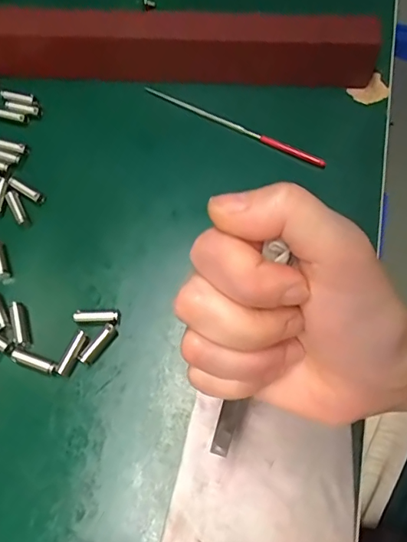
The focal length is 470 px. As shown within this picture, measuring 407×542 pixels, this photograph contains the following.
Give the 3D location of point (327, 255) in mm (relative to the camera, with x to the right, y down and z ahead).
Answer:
(40, -5, 147)

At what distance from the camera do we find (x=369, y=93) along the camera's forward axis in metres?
0.324

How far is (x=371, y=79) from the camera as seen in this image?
325mm

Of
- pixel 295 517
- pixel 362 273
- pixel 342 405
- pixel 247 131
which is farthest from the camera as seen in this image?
pixel 247 131

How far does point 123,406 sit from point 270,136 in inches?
7.53

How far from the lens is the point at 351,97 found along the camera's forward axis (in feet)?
1.066

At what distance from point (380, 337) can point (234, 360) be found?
5.0 cm

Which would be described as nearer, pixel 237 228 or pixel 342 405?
pixel 237 228

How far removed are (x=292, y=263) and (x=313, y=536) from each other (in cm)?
13.5

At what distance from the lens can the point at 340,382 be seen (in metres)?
0.169

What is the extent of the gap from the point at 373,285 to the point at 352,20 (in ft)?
0.743

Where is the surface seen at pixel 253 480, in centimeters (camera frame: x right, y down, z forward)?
(2.5, 10.3, 22.9)

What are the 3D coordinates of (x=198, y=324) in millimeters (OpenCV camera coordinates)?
(-2, 18, 161)

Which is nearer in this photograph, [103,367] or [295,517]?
[295,517]

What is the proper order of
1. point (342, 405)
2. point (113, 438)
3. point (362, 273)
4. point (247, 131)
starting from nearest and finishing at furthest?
point (362, 273) → point (342, 405) → point (113, 438) → point (247, 131)

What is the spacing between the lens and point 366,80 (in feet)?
1.041

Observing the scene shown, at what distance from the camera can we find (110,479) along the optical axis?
0.236 m

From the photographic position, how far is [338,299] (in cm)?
15.1

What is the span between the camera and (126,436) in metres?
0.242

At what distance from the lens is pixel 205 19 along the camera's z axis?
1.022 ft

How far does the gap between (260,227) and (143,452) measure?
0.488 feet
